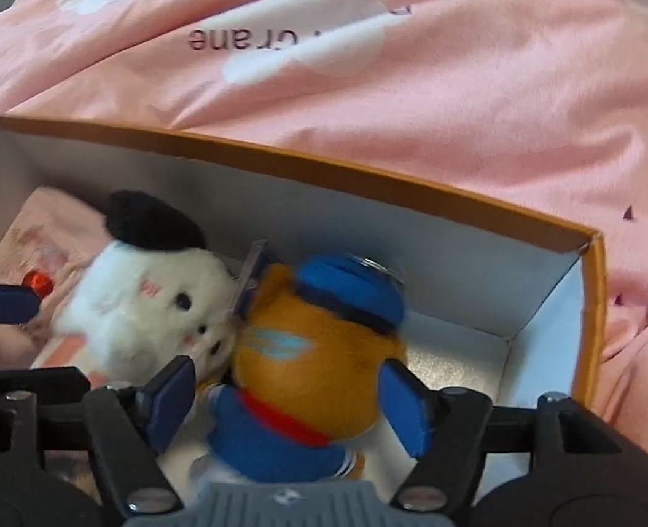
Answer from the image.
Looking at this photo, what's the depth of the spot at pixel <209, 291> in cm? -> 18.8 cm
How far is the spot at pixel <347, 369> from the spot at pixel <504, 261> in cm? -> 7.1 cm
what is distance between the spot at pixel <561, 256> and the spot at pixel <471, 327>
(in cm) -> 8.9 cm
The spot at pixel <209, 291> from the spot at pixel <492, 74>, distance in cm? -> 20.7 cm
Would the spot at pixel <504, 261> be more than 8.5 cm from the camera in this shot? (yes/no) -> Yes
Less than 10 cm from the camera: is that where the spot at pixel <471, 327> is? (yes/no) -> No
